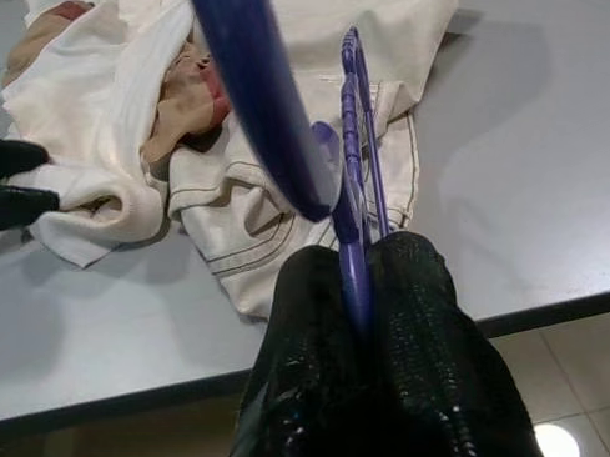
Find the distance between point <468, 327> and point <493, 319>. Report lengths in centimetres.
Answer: The distance is about 19 centimetres.
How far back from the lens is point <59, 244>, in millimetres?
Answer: 281 millimetres.
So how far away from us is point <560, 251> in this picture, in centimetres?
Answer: 26 centimetres, roughly.
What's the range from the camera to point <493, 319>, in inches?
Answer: About 9 inches from the camera.
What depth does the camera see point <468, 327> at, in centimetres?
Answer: It's about 7 centimetres away.
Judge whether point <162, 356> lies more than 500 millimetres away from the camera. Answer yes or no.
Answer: no
